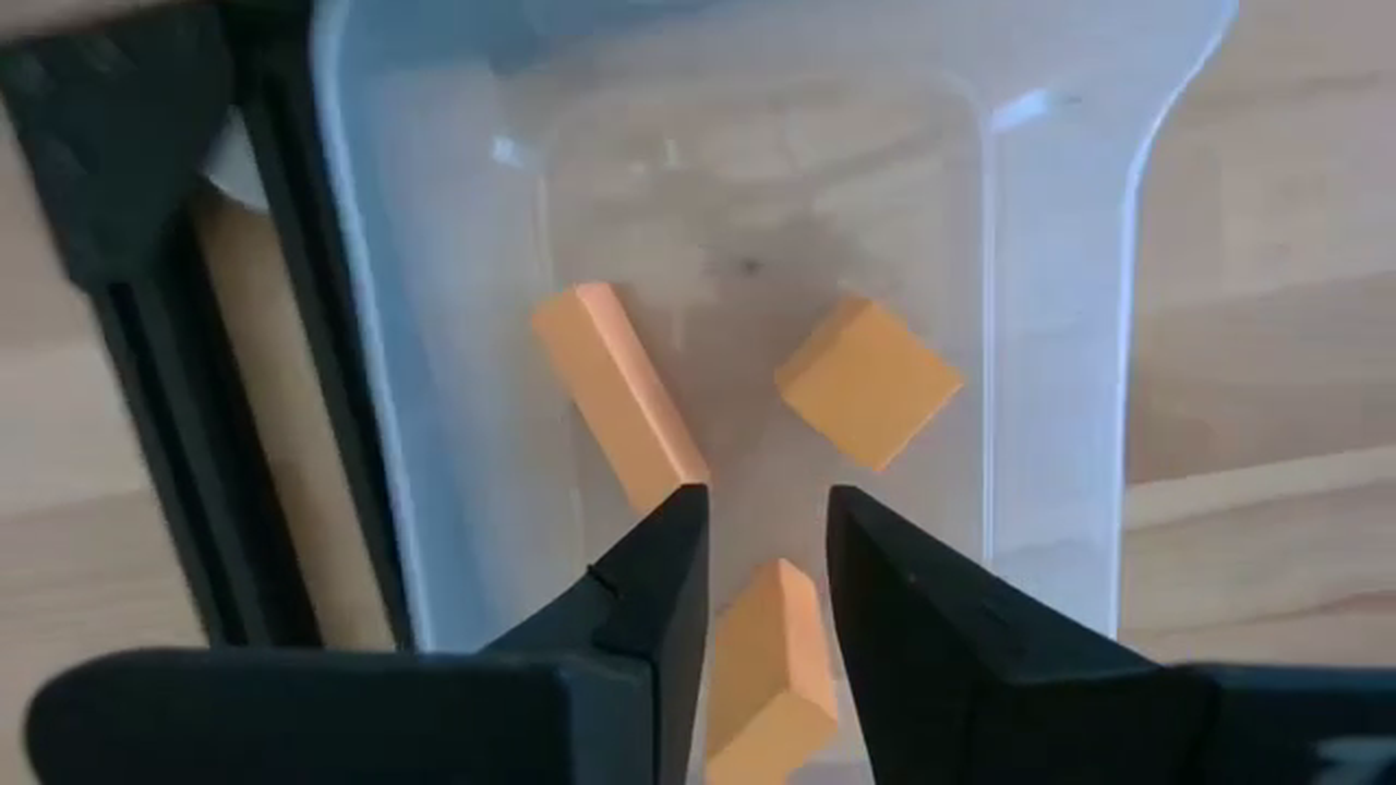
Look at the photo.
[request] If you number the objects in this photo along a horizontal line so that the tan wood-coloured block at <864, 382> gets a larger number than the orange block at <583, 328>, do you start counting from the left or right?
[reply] left
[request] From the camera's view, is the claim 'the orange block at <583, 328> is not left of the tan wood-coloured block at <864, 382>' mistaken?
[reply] yes
